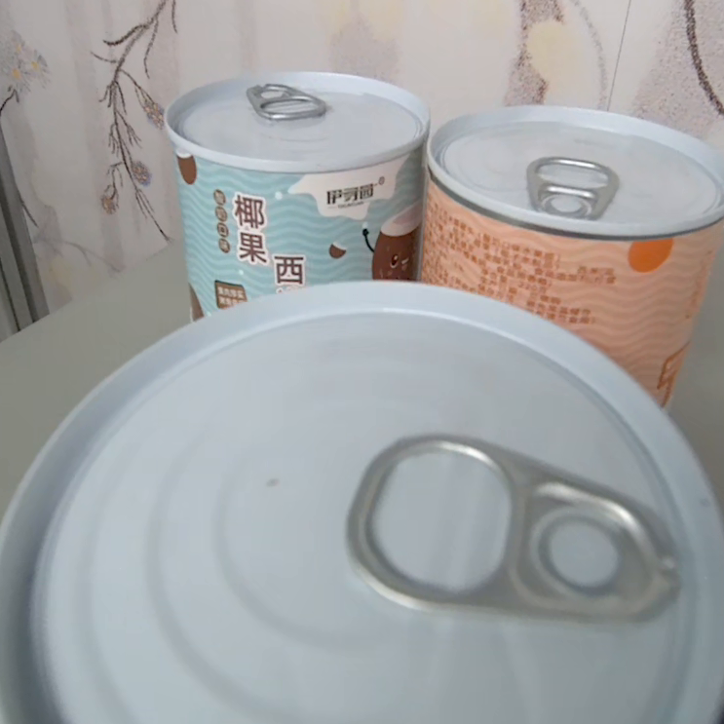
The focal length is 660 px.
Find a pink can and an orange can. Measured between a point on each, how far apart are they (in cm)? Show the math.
Pink can: pixel (352, 600), depth ≈ 7.4 cm
Orange can: pixel (576, 249), depth ≈ 14.0 cm
Gap across the image ≈ 6.2 cm
Depth gap = 14.0 − 7.4 = 6.6 cm
Total distance = √(gap across the image² + depth gap²) = √(6.2² + 6.6²) = 9.1 cm
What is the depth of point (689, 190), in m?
0.15
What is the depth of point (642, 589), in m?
0.08
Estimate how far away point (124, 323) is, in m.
0.21
